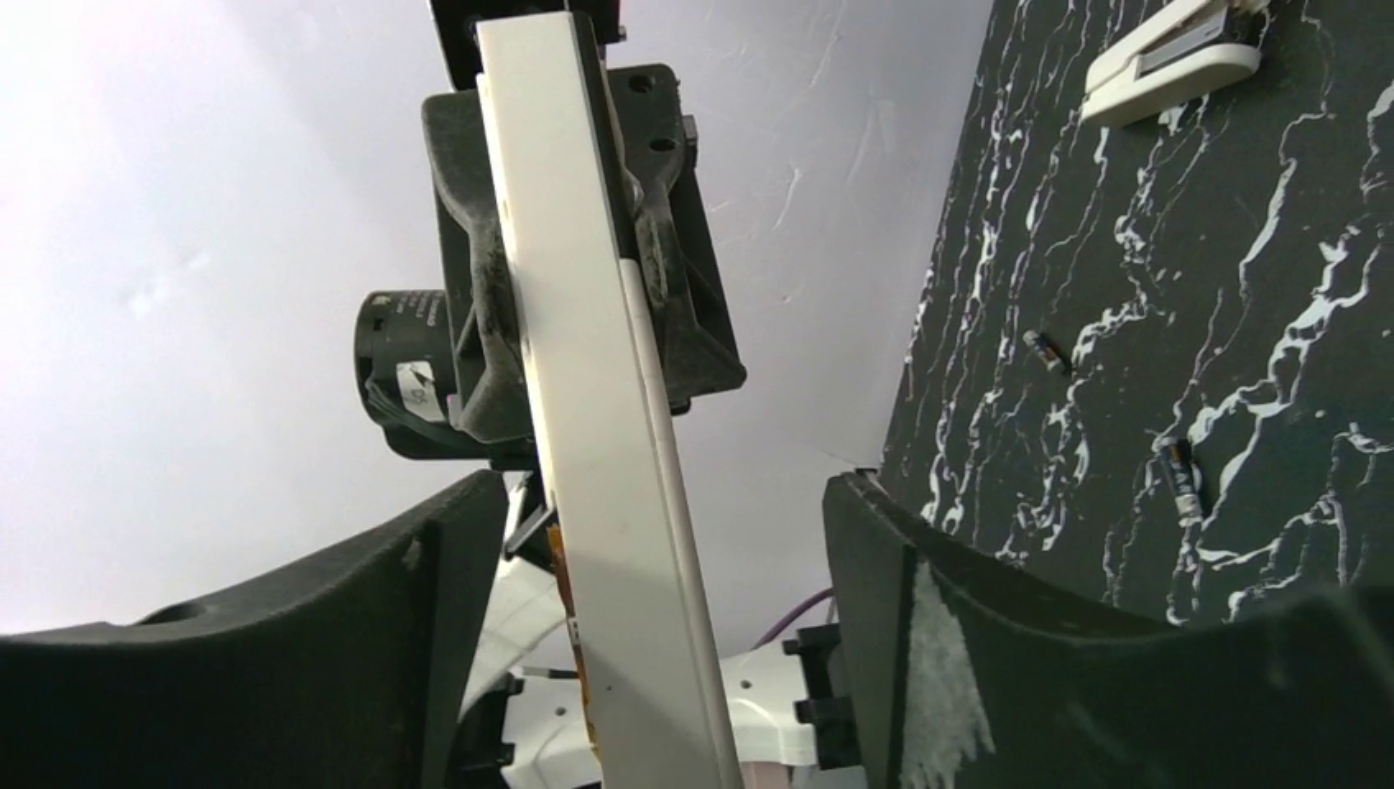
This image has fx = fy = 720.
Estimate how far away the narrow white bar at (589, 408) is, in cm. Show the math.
Actual size: about 2.2 cm
Edge pixels: (534, 420), (663, 394)
Size in the image = sqrt((663 - 534)^2 + (420 - 394)^2) = 132 px
Distance from the camera = focal length * actual size / size in the image = 720 * 2.2 / 132 = 12.0 cm
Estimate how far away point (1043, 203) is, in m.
0.52
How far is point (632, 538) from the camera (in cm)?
11.7
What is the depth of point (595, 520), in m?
0.12
